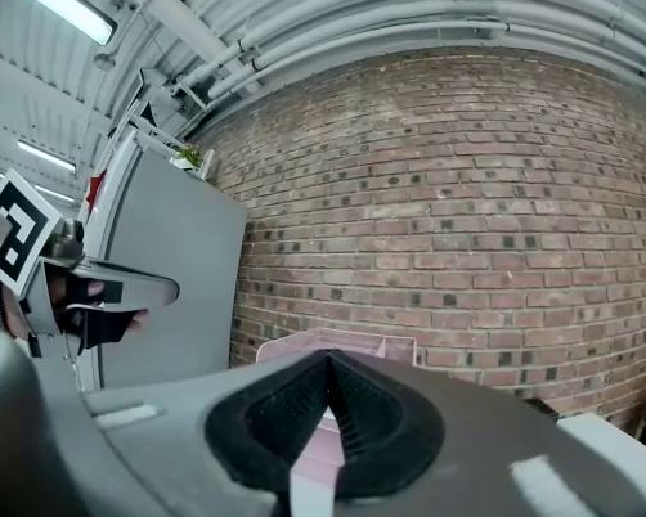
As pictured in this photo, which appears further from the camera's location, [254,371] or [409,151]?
[409,151]

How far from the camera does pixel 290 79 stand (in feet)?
3.627

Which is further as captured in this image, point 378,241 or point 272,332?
point 272,332

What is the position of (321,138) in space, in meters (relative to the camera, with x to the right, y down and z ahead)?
(-0.011, -0.575, 0.845)

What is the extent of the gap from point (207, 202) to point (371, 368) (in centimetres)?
76.7

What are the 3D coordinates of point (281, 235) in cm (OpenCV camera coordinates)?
(-17.9, -9.6, 82.3)

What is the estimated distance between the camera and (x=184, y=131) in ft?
4.794

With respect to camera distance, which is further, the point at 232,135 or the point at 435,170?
the point at 232,135

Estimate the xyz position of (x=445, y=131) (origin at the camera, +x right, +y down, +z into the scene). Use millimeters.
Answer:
(474, -490, 599)

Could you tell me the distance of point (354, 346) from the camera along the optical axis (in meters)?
0.604

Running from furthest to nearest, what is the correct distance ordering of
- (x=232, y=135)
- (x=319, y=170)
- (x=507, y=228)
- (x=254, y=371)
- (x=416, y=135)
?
1. (x=232, y=135)
2. (x=319, y=170)
3. (x=416, y=135)
4. (x=507, y=228)
5. (x=254, y=371)

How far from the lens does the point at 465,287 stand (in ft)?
1.648

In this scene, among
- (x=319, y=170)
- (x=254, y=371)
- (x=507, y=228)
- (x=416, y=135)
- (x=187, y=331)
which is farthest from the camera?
(x=319, y=170)

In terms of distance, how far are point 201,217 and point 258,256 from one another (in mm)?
300

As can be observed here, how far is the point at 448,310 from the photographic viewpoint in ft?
1.676

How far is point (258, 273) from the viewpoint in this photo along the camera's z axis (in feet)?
2.747

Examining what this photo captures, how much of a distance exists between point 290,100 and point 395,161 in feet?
2.887

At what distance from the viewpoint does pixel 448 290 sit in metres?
0.523

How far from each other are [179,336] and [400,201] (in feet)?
2.925

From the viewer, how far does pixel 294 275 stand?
0.756 meters

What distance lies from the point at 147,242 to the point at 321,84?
123.8 centimetres

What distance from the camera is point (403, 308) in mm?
570

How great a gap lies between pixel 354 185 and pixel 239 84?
121.9cm
